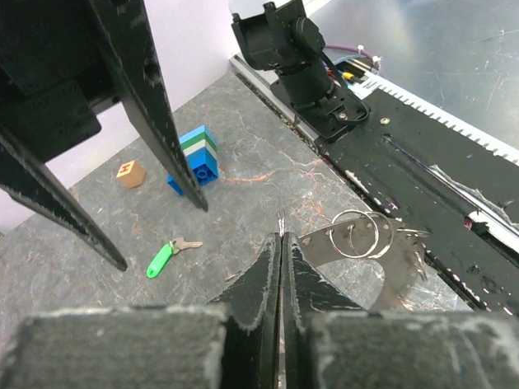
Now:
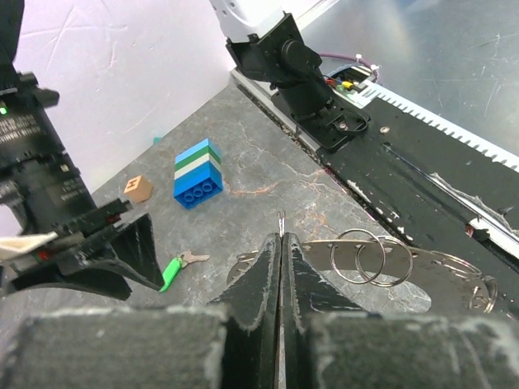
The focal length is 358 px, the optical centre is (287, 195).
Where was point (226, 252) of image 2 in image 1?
[219, 239]
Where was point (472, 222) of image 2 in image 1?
[471, 214]
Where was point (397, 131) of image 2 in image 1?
[398, 122]
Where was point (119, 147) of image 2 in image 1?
[112, 131]
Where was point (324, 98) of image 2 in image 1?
[324, 87]
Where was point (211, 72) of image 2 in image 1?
[209, 60]
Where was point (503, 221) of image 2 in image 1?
[503, 214]
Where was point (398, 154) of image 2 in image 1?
[398, 145]
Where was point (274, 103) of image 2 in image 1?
[273, 92]
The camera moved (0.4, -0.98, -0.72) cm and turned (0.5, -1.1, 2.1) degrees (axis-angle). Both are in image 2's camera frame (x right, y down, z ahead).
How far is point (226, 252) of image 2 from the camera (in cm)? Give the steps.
Match in image 1: (219, 239)
Lens distortion: small
With the camera's turn undone = (219, 239) rotated by (-0.5, 1.1, -2.1) degrees = (228, 244)
Disparity in y = 244 − 252 = -8 px, too small to triangulate
Estimated depth ≈ 43.4 cm
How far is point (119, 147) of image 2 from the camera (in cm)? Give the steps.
Match in image 1: (112, 131)
Lens distortion: small
With the camera's turn undone = (112, 131) rotated by (-0.5, 1.1, -2.1) degrees = (119, 141)
Disparity in y = 141 − 147 = -6 px, too small to triangulate
Estimated depth ≈ 73.2 cm
